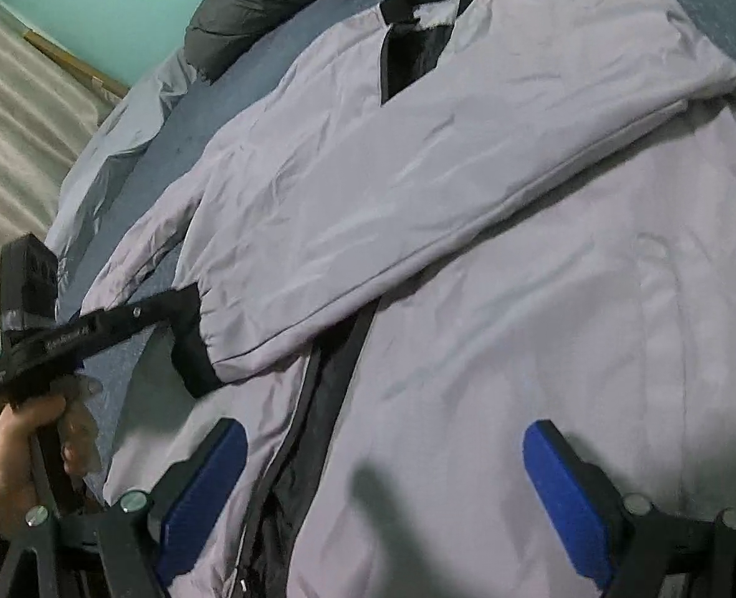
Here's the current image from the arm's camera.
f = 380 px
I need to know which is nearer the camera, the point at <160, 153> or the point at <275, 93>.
the point at <275, 93>
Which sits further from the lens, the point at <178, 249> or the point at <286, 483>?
the point at <178, 249>
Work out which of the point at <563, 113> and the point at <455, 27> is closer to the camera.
the point at <563, 113>
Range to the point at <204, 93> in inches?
35.7 inches
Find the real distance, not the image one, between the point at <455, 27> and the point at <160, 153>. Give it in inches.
32.6 inches
